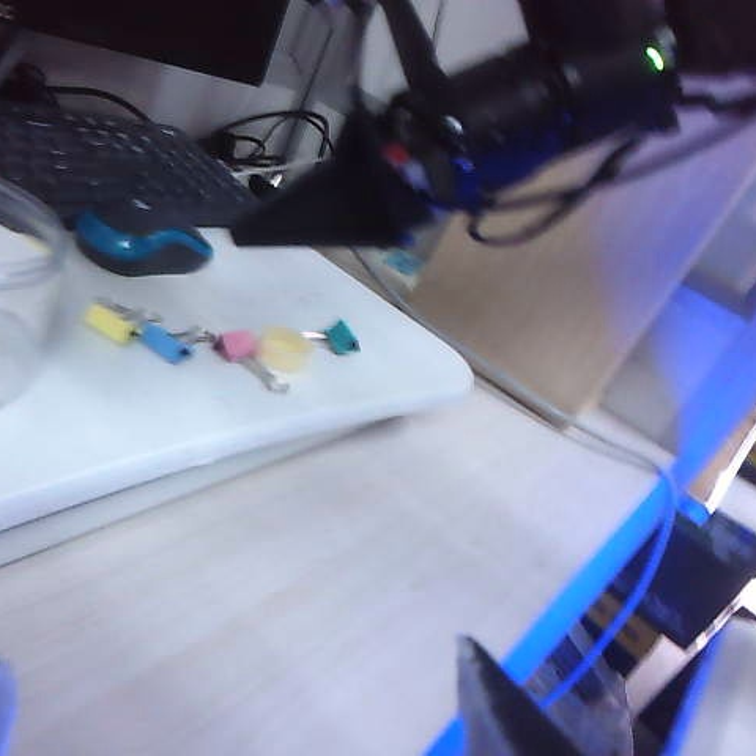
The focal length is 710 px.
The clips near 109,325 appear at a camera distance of 0.37 m.
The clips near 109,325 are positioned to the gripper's left.
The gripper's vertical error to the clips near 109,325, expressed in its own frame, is 0.08 m down.
